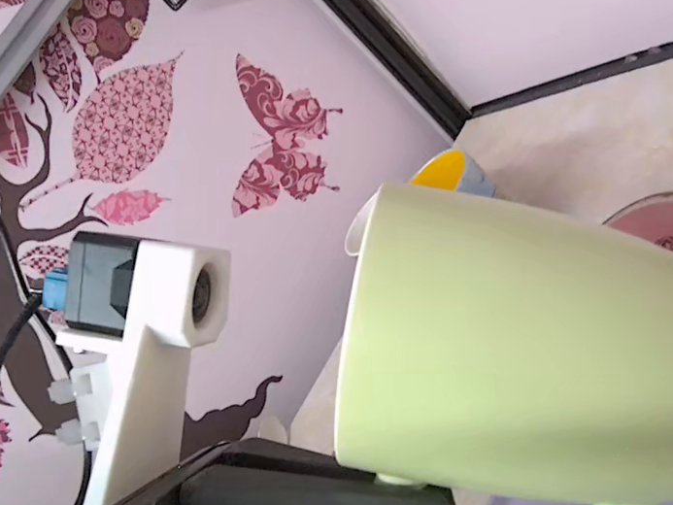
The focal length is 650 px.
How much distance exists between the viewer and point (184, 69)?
0.793 meters

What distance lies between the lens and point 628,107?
0.610 m

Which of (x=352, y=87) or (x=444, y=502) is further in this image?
(x=352, y=87)

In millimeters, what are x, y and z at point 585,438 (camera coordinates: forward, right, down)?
(161, 63, 44)

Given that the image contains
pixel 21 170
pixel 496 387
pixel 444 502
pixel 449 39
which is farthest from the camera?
pixel 449 39

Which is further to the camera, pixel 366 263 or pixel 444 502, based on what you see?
pixel 444 502

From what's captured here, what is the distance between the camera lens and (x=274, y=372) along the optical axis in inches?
32.85

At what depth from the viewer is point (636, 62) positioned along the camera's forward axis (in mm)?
661

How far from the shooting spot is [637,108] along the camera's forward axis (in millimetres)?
597

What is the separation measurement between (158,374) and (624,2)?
0.592m

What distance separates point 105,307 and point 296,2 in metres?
0.705

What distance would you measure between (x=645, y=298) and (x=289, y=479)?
115mm

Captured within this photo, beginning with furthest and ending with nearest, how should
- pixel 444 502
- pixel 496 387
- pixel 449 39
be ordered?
pixel 449 39 > pixel 444 502 > pixel 496 387

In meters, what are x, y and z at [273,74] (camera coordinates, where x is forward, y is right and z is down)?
(0.841, -0.078, -0.204)

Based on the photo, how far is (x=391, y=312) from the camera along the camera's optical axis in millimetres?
165

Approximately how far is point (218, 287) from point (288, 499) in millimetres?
76

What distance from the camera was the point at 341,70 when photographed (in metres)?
0.877

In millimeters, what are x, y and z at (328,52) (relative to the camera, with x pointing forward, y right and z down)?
(869, -9, -237)

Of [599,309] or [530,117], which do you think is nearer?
[599,309]

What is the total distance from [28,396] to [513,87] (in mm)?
657

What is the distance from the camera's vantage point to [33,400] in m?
0.705

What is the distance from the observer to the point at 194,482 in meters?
0.199

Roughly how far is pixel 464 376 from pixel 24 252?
664 mm
